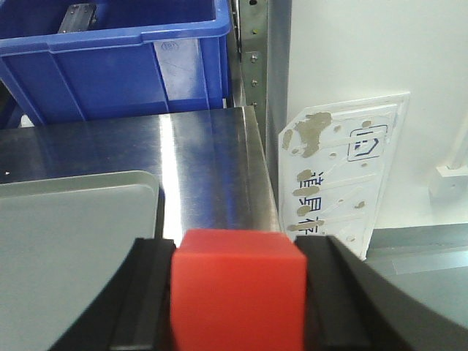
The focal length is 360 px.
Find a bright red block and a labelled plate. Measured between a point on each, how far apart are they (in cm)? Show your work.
Bright red block: pixel (237, 292), depth ~ 8.3 cm
Labelled plate: pixel (340, 168), depth ~ 96.5 cm
Offset in the image plane ~ 28.3 cm
Depth offset = 96.5 - 8.3 = 88.2 cm
Straight-line distance = sqrt(offset in the image plane**2 + depth offset**2) = sqrt(28.3**2 + 88.2**2) = 92.6 cm
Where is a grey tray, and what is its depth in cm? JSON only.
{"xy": [73, 240], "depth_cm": 39.0}
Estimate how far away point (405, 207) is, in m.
1.142
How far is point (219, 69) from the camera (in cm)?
53.2
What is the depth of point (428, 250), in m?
1.319
